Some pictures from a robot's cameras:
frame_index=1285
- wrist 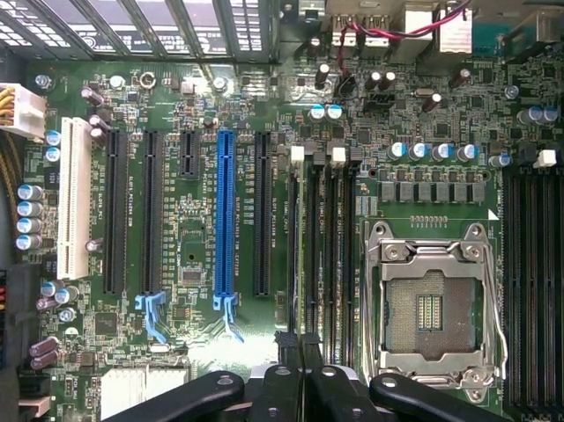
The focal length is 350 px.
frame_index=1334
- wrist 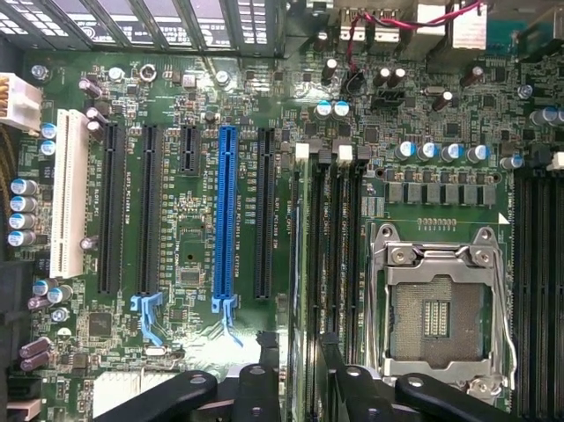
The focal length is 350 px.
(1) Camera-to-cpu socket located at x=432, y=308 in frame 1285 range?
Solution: about 7.7 inches
